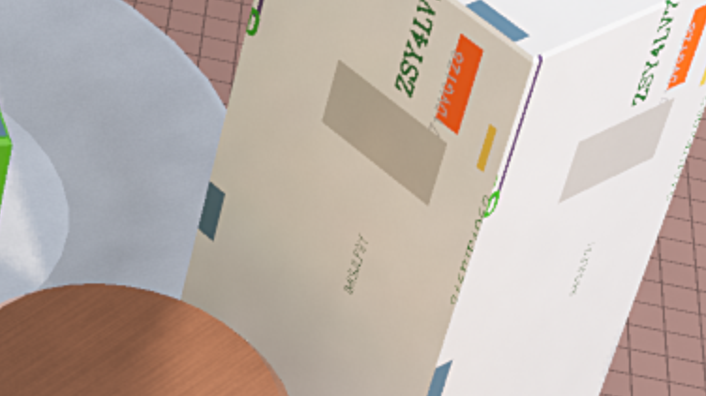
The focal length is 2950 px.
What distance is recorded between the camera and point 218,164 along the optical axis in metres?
0.650

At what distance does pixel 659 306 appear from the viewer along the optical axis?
84.7 cm

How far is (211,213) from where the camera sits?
657mm

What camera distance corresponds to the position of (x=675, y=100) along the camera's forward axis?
0.629m

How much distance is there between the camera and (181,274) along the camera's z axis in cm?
78.0
